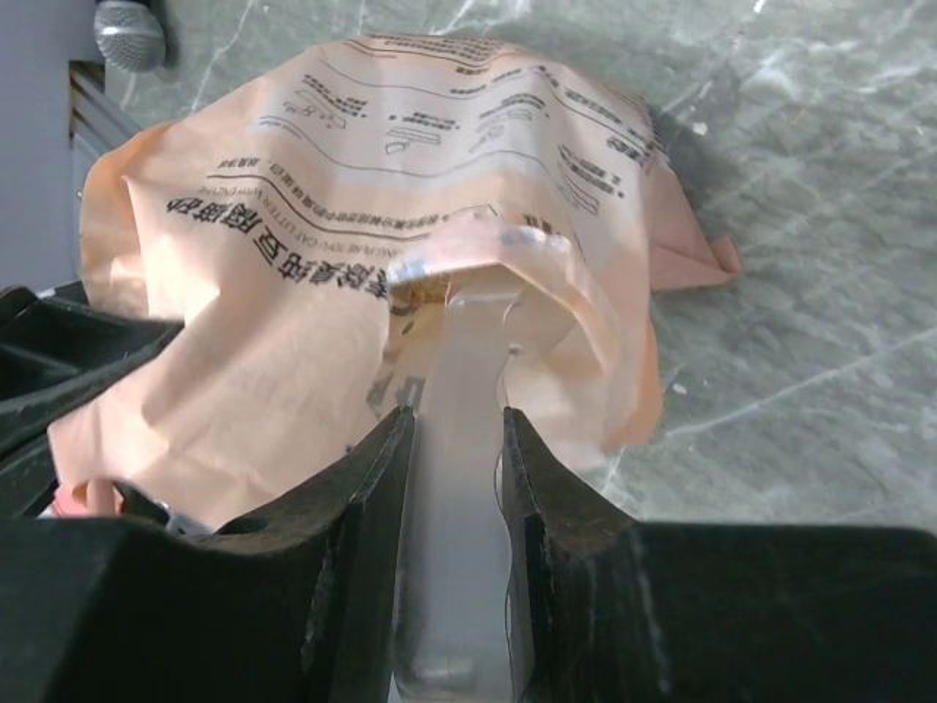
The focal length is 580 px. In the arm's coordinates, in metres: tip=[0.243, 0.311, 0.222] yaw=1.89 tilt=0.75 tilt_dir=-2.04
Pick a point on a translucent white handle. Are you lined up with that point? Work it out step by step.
Translucent white handle: at (466, 368)
Spot straight below the gripper: (670, 275)
Error right in the image ≈ 0.000 m
Error up in the image ≈ 0.014 m, after correcting for the viewing angle (in raw pixels, the point is below the landing spot)
Image right, in the arm's axes = (cos(yaw), sin(yaw)) = (cos(1.89), sin(1.89)) = (-0.314, 0.949)
Image up, in the arm's axes = (-sin(yaw), cos(yaw)) = (-0.949, -0.314)
Move = error right * image right + error up * image up = 0.000 * (-0.314, 0.949) + 0.014 * (-0.949, -0.314) = (-0.013, -0.004) m
New position = tip + move = (0.243, 0.311) + (-0.013, -0.004) = (0.230, 0.307) m
Distance to move = sqrt((-0.013)^2 + (-0.004)^2) = 0.014 m
Lined up (within 0.02 m)? 0.014 < 0.02, so yes
